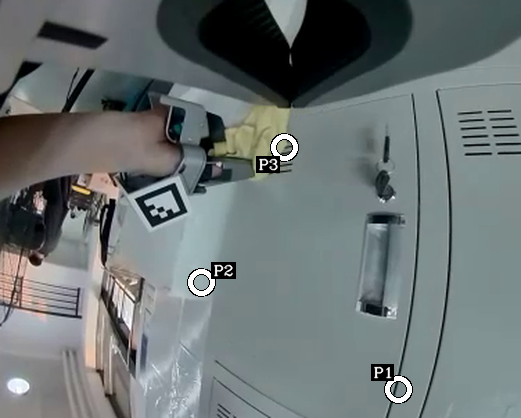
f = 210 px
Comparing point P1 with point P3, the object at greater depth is point P3.
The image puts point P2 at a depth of 37.0 cm.
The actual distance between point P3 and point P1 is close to 35.2 cm.
